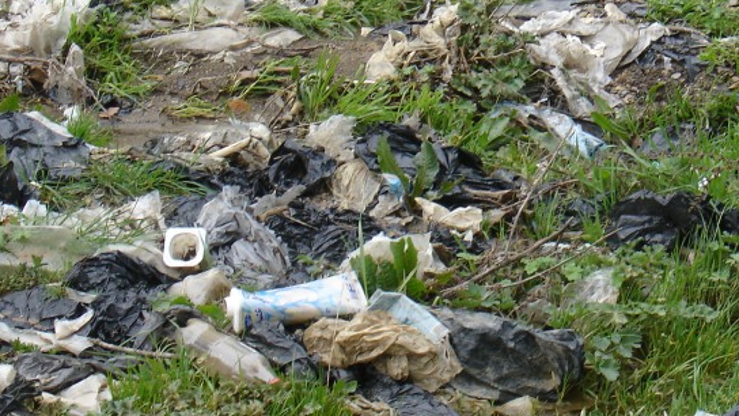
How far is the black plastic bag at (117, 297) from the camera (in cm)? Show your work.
Edge pixels: (65, 282), (153, 314)
Actual size ≈ 24.7 cm
Apparent size = sqrt((153 - 65)^2 + (314 - 282)^2) = 94 px
Focal length ≈ 2670 px
Distance = focal length * actual size / apparent size = 2670 * 24.7 / 94 = 701.6 cm
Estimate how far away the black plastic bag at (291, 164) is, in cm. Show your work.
Edge pixels: (265, 167), (335, 167)
Actual size ≈ 22.6 cm
Apparent size = 335 - 265 = 70 px
Distance = focal length * actual size / apparent size = 2670 * 22.6 / 70 = 862.0 cm
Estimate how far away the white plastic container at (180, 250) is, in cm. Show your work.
Edge pixels: (162, 248), (206, 248)
Actual size ≈ 12.2 cm
Apparent size = 206 - 162 = 44 px
Distance = focal length * actual size / apparent size = 2670 * 12.2 / 44 = 740.3 cm
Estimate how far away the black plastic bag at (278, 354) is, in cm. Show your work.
Edge pixels: (257, 326), (317, 379)
Actual size ≈ 19.6 cm
Apparent size = sqrt((317 - 257)^2 + (379 - 326)^2) = 80 px
Distance = focal length * actual size / apparent size = 2670 * 19.6 / 80 = 654.2 cm
